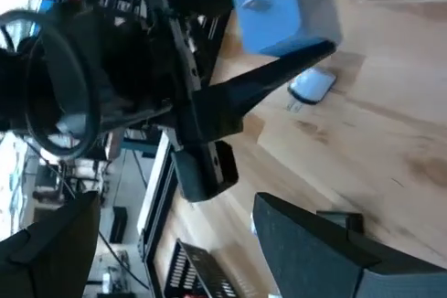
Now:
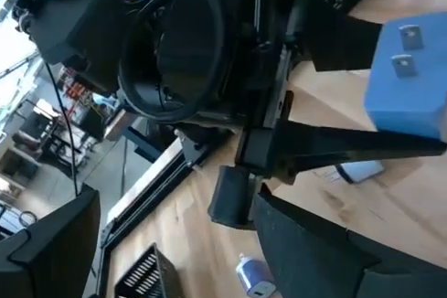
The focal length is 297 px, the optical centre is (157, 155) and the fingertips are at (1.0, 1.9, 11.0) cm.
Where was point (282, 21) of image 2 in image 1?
out of view
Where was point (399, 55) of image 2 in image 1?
[246, 1]
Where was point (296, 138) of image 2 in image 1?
[216, 98]
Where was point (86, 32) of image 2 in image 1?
out of view
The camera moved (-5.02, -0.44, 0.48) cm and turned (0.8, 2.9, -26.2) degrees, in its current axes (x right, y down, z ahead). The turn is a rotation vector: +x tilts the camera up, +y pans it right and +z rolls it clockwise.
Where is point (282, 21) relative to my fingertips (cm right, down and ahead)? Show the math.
In image 1: out of view, so can't triangulate
Depth ≈ 18.4 cm
Right of the camera ≈ 7.9 cm
Down from the camera ≈ -8.4 cm
Offset = (right, down, depth) - fingertips = (7.9, -8.4, 18.4) - (1.0, 1.9, 11.0) = (6.9, -10.3, 7.4) cm
Between the fingers? no
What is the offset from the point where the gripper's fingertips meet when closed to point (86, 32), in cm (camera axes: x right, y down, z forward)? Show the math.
In image 1: out of view, so can't triangulate
Depth ≈ 16.9 cm
Right of the camera = (x - centre x) · depth / focal length = (86 - 157) · 16.9 / 297 = -4.0 cm
Down from the camera = (y - centre y) · depth / focal length = (32 - 155) · 16.9 / 297 = -7.0 cm
Offset = (right, down, depth) - fingertips = (-4.0, -7.0, 16.9) - (1.0, 1.9, 11.0) = (-5.0, -8.9, 5.9) cm
Between the fingers? no
